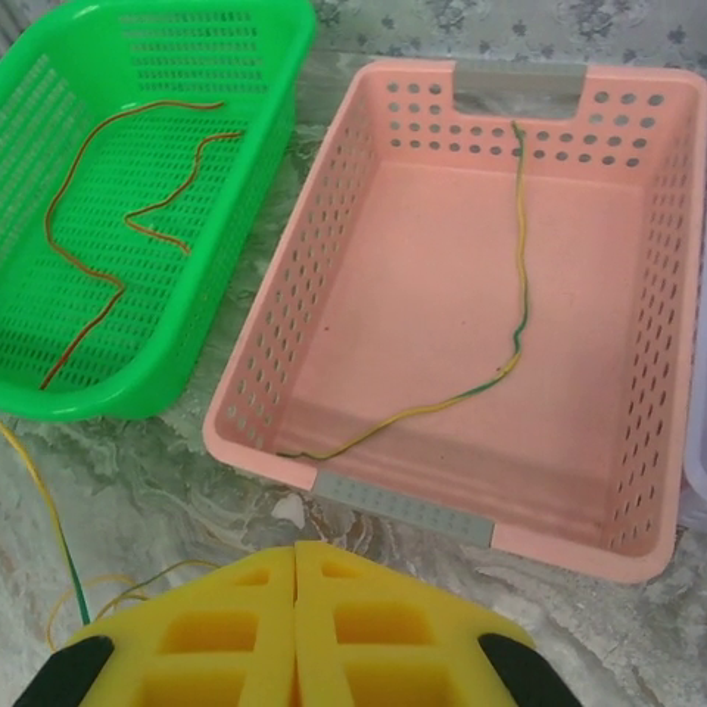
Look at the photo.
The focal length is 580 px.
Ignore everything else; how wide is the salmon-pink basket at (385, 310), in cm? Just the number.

21.0

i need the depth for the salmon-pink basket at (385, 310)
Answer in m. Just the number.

0.392

